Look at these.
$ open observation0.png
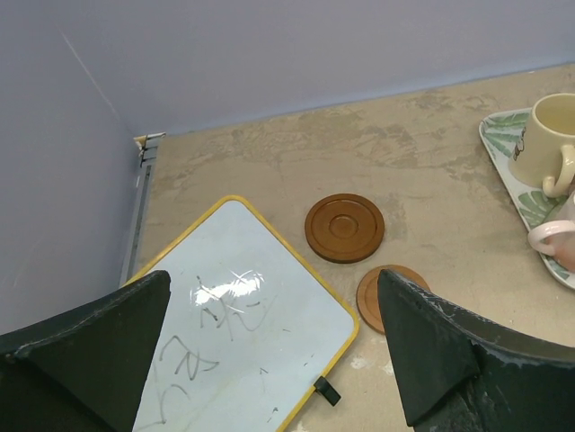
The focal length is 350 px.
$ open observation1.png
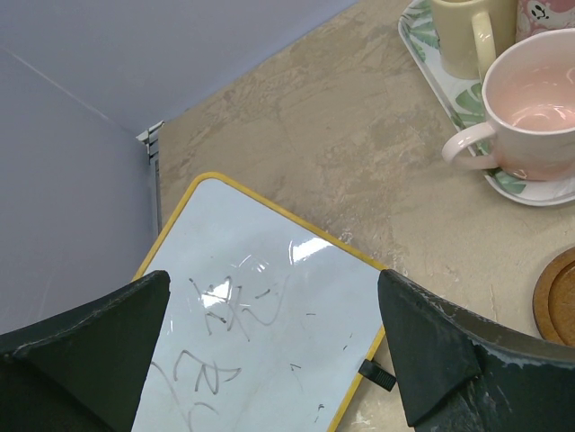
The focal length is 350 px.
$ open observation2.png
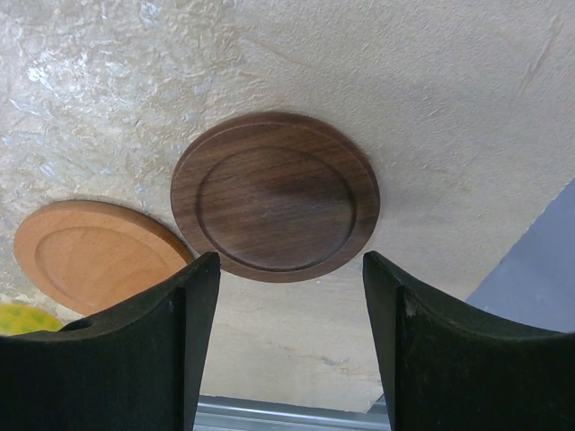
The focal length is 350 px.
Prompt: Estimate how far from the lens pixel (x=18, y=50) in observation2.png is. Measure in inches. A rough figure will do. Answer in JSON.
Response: {"answer_in": 5}

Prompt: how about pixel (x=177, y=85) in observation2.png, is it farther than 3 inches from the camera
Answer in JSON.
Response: {"answer": true}

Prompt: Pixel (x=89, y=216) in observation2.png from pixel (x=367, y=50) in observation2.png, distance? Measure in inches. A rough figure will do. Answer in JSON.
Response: {"answer_in": 5}

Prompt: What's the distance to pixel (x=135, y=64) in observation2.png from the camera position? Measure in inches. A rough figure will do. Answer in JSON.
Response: {"answer_in": 5}

